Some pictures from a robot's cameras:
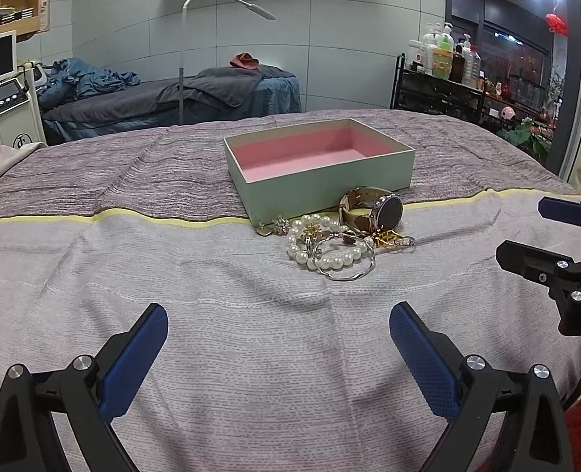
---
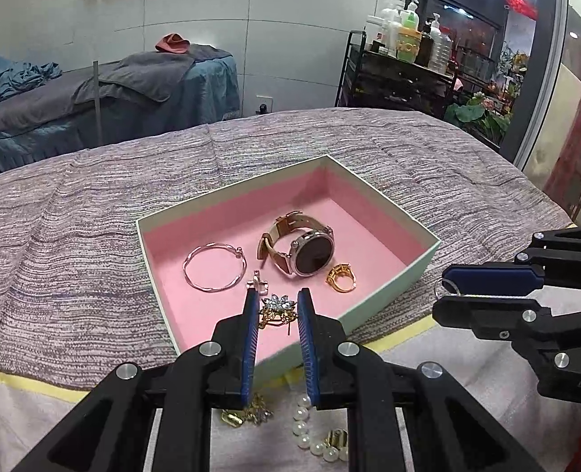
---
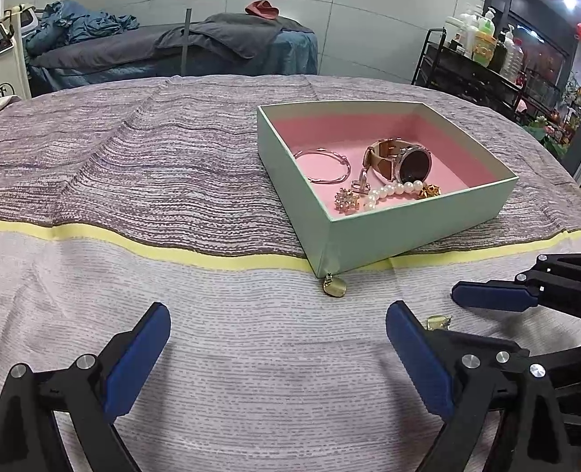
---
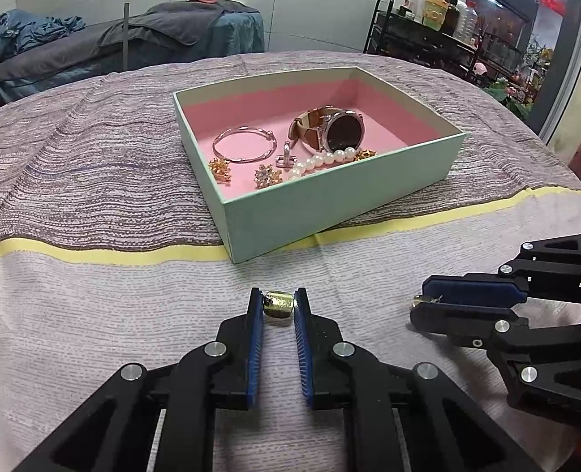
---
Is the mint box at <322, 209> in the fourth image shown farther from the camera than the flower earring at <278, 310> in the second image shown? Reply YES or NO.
YES.

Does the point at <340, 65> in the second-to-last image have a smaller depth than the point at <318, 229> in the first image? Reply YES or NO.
NO.

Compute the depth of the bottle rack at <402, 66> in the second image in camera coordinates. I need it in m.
0.716 meters.

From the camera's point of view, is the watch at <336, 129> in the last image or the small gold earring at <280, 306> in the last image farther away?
The watch.

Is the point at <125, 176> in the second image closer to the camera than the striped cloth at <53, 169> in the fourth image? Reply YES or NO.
NO.

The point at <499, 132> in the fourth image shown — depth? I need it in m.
0.356 meters.

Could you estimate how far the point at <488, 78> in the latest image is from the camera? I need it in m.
2.771 meters.

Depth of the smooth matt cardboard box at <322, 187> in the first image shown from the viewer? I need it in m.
0.266 meters.

